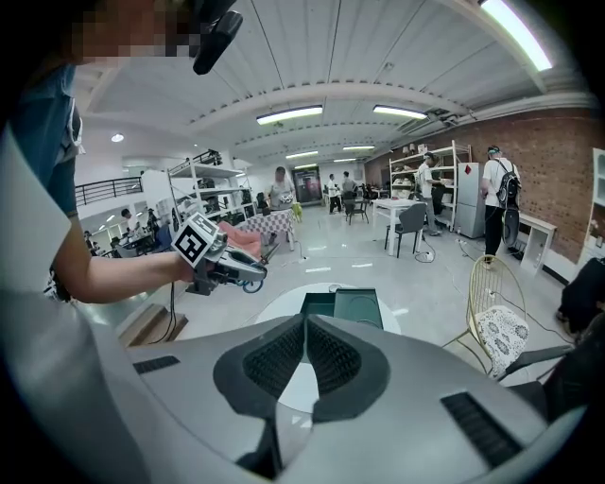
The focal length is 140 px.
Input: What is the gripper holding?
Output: The gripper doesn't appear to be holding anything.
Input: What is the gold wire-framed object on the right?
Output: A chair
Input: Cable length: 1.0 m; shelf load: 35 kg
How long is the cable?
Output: 1.0 m
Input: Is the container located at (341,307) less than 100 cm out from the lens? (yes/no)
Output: yes
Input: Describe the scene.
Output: A wide fisheye view shows a large, bright indoor workspace with a pale floor, shelves, tables and a brick wall on the right. Several people stand around the room, and someone close on the left reaches out an arm beside a device with a black-and-white marker. A green box sits on a round white table just beyond the gripper.
